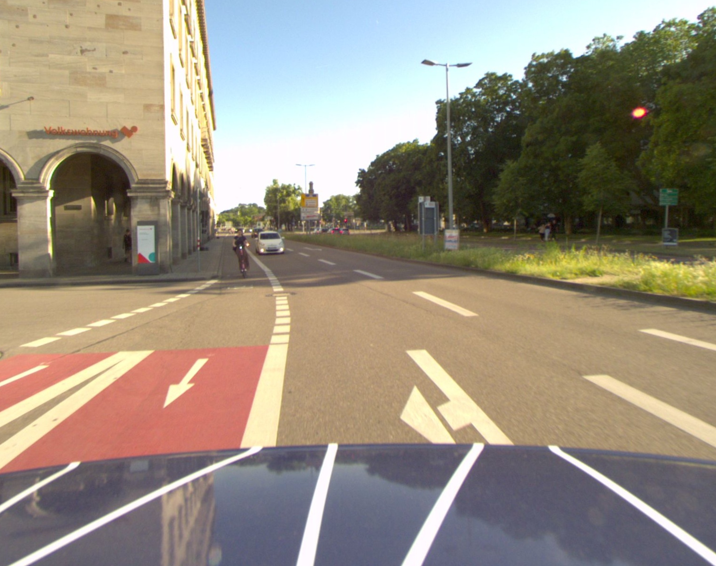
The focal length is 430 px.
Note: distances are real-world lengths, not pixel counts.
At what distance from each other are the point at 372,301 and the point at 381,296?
630mm

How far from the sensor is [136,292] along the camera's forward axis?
12.4 metres

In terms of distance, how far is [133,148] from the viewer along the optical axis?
14.4m

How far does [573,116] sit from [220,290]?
4427cm

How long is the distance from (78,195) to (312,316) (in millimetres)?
14461

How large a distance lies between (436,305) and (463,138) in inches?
1895

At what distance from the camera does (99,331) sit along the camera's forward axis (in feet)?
24.6

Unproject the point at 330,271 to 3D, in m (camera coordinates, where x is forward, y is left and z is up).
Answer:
(16.66, 1.13, 0.48)

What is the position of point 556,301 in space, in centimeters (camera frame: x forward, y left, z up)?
(924, -406, -33)

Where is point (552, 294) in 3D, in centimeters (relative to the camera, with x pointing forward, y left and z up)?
(1003, -431, -21)

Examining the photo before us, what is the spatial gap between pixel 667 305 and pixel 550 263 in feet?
19.3

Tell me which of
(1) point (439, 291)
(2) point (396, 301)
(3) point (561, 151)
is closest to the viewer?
(2) point (396, 301)

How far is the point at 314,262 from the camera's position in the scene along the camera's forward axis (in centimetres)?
2114

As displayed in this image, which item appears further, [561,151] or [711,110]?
[561,151]

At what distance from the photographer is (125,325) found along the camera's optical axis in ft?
26.1

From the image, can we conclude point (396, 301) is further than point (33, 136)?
No

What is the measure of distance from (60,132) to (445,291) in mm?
13710

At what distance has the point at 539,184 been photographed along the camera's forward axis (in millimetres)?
39398

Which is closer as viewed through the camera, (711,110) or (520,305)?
(520,305)

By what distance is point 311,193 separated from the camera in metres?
47.1

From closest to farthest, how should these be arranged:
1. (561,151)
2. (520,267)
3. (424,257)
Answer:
(520,267) < (424,257) < (561,151)

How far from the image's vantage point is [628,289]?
944 cm

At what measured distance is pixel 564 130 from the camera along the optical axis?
38.2m
